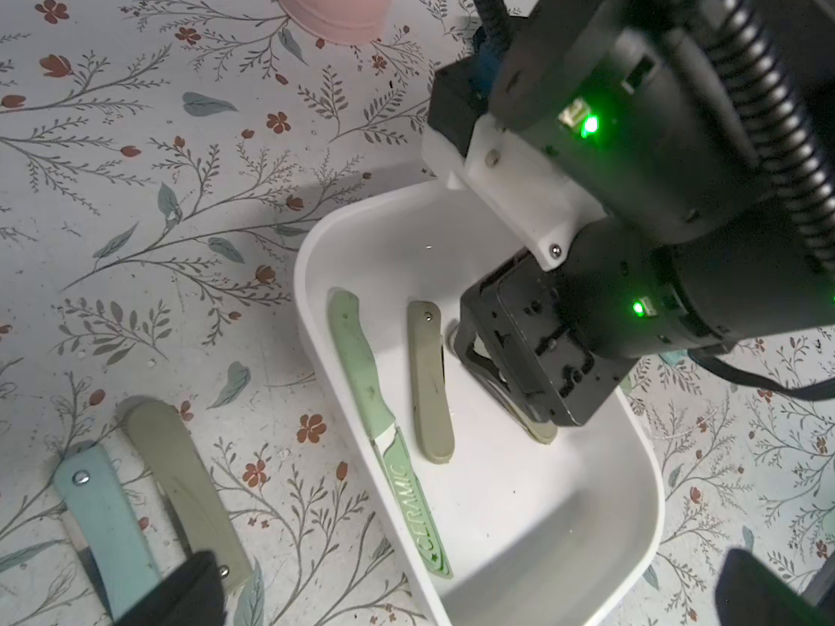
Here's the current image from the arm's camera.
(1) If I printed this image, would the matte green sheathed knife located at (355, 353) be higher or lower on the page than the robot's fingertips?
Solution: Higher.
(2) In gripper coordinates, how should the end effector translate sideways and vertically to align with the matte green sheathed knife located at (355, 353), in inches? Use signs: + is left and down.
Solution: (2.8, 3.6)
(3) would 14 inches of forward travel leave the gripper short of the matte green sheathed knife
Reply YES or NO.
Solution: NO.
